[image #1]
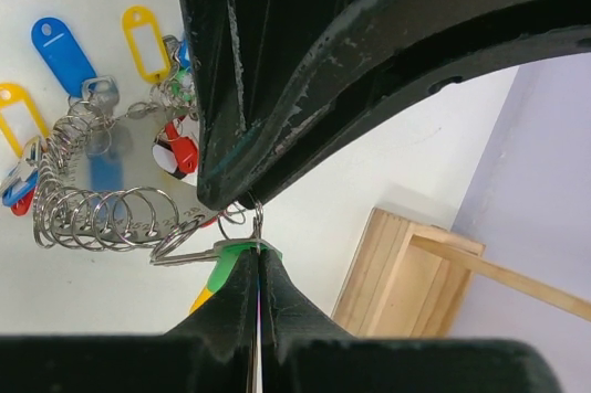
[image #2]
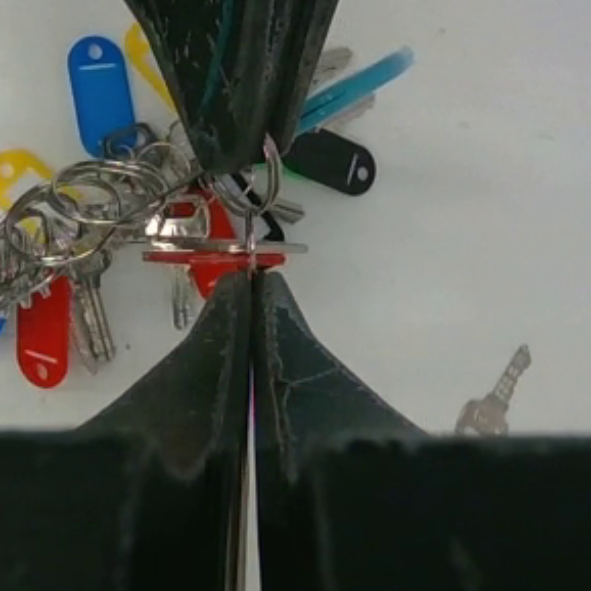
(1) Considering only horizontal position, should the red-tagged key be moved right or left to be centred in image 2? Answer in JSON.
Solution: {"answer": "right"}
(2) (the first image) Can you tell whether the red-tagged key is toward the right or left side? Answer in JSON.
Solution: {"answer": "left"}
